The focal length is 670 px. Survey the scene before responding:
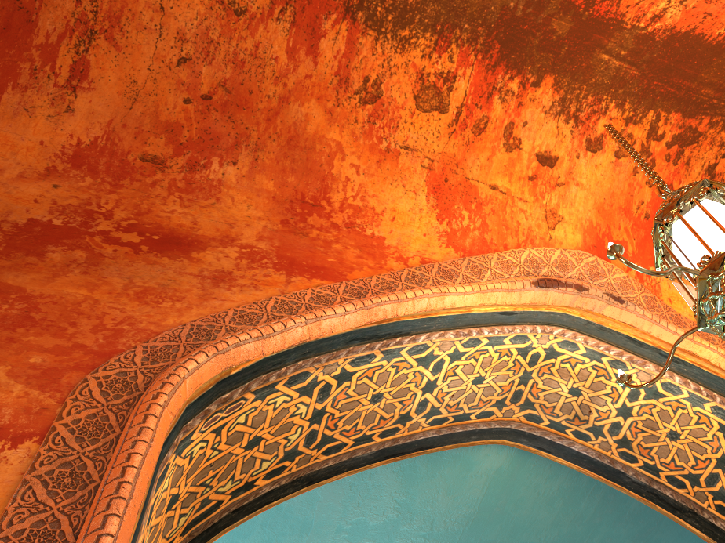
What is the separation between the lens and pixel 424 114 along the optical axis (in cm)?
399

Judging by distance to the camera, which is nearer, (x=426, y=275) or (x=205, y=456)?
(x=205, y=456)

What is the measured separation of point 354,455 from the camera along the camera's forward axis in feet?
12.3

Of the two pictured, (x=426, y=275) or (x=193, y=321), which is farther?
(x=426, y=275)

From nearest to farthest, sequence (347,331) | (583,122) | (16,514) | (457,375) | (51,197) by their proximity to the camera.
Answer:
(16,514)
(347,331)
(51,197)
(457,375)
(583,122)

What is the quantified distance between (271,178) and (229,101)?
472 millimetres

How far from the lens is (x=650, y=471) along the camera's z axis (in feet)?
13.0

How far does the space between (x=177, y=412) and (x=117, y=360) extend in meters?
0.31

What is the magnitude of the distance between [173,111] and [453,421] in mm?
2285

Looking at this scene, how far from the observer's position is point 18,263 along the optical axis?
2936 millimetres

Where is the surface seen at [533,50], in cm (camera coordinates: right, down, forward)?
(97, -130, 387)

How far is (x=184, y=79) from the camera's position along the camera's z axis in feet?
12.6

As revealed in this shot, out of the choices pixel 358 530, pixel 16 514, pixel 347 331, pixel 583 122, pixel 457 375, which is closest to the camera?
pixel 16 514

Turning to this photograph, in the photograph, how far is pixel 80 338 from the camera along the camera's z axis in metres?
2.63

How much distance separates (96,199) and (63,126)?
45cm

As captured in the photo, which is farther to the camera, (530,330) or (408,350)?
(530,330)

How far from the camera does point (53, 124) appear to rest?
11.9ft

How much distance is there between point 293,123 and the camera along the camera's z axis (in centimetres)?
388

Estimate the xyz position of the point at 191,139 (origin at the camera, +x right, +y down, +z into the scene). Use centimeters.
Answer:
(-84, -66, 374)

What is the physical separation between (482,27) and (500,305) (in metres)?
1.59

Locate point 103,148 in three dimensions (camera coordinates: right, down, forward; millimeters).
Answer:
(-1194, -577, 3620)

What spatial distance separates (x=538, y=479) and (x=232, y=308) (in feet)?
9.01

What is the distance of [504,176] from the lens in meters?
4.03
